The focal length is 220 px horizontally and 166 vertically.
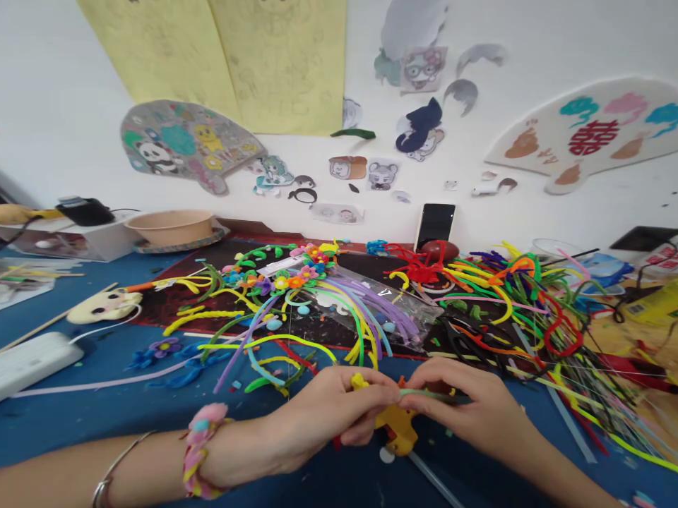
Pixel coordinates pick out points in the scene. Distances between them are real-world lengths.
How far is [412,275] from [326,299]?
0.591 feet

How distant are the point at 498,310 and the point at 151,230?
74.6cm

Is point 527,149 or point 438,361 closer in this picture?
point 438,361

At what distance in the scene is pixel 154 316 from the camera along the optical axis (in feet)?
1.243

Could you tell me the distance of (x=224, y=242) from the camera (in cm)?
58.3

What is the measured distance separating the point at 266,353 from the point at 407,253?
1.152 ft

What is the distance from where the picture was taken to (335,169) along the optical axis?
501 millimetres

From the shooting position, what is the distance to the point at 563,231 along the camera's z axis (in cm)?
52.7

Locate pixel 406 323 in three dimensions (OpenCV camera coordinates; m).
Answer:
(0.103, 0.140, 0.328)

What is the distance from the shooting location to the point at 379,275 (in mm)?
469

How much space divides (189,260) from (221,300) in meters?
0.186

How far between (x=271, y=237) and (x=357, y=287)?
364 millimetres

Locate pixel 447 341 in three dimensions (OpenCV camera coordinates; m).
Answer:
(0.161, 0.172, 0.314)

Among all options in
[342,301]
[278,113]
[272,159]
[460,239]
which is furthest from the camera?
[460,239]

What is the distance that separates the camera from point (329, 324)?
352 millimetres

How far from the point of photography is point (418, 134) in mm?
425

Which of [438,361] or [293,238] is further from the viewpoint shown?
[293,238]

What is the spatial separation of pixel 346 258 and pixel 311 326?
0.226m

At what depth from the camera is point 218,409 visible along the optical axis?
0.593ft

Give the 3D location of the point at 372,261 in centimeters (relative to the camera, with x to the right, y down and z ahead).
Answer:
(7.7, 2.4, 50.5)

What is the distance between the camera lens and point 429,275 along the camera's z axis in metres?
0.405

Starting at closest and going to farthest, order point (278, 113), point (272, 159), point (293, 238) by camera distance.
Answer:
point (278, 113)
point (272, 159)
point (293, 238)
